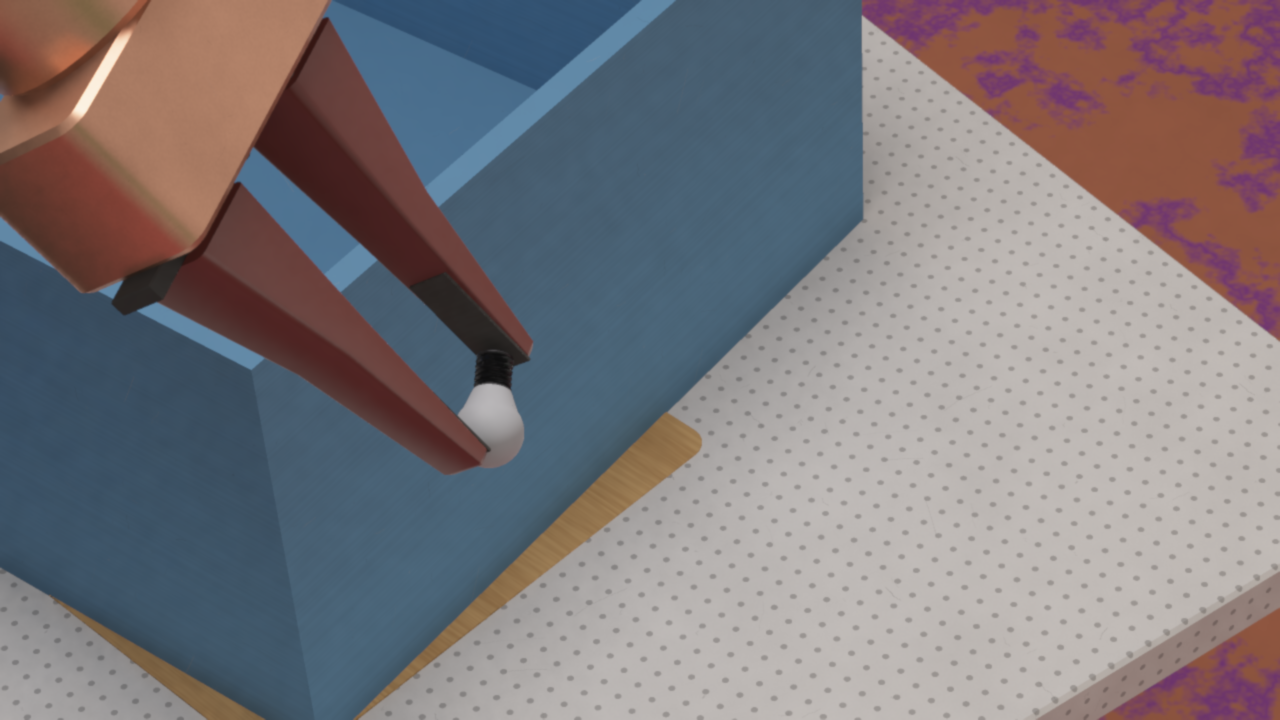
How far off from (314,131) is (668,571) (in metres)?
0.503

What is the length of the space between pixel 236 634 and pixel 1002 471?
0.350 metres

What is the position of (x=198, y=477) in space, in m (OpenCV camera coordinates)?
(-0.172, 0.046, 1.311)

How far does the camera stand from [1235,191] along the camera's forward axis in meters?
2.909

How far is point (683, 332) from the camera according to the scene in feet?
4.937

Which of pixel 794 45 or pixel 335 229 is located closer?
pixel 794 45

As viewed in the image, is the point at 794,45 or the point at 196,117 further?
the point at 794,45

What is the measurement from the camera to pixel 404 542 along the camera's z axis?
1376mm

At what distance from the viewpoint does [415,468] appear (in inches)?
53.55

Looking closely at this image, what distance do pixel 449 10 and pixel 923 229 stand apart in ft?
0.899

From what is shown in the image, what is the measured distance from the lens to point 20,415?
1374 millimetres

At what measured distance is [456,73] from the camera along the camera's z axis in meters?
1.703

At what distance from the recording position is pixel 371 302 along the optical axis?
4.215 ft

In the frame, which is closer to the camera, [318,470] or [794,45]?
[318,470]

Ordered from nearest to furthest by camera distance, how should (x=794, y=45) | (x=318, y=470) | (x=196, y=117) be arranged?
1. (x=196, y=117)
2. (x=318, y=470)
3. (x=794, y=45)

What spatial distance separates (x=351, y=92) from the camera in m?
0.994

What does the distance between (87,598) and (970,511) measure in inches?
15.12

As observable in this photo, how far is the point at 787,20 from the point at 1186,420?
0.254 meters

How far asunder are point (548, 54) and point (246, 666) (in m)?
0.414

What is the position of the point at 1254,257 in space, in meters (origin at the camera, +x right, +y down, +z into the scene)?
(0.521, -0.087, 2.846)

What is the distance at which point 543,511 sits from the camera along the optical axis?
146.3 cm

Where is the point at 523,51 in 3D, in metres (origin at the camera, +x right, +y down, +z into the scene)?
(-0.058, -0.154, 1.678)

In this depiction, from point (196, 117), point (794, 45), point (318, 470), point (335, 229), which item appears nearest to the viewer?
point (196, 117)
